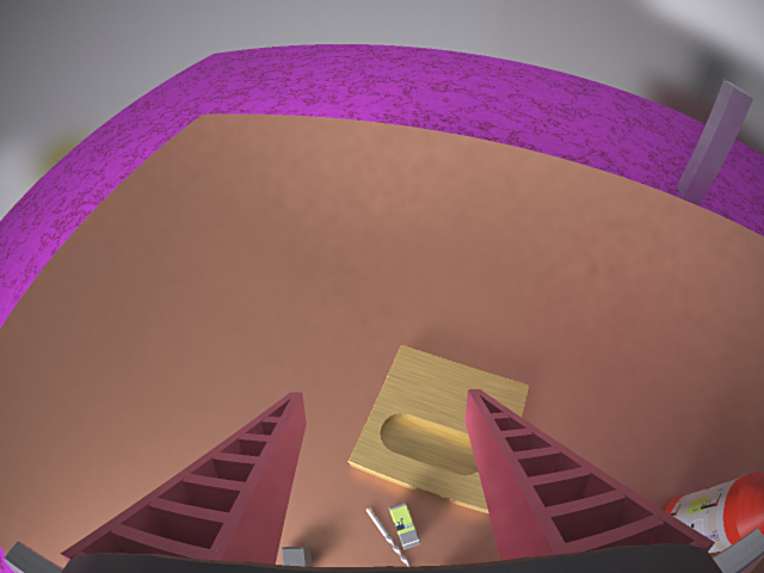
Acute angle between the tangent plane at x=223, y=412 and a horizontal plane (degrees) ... 0 deg
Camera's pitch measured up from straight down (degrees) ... 38 deg
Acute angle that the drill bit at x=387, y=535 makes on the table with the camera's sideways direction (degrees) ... 57 deg
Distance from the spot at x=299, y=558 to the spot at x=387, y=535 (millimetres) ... 81 millimetres
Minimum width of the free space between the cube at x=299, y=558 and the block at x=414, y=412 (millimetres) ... 90 millimetres
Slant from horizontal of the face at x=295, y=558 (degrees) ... 0 deg
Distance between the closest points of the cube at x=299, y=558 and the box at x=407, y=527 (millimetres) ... 81 millimetres
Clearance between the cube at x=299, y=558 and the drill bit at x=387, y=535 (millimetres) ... 64 millimetres
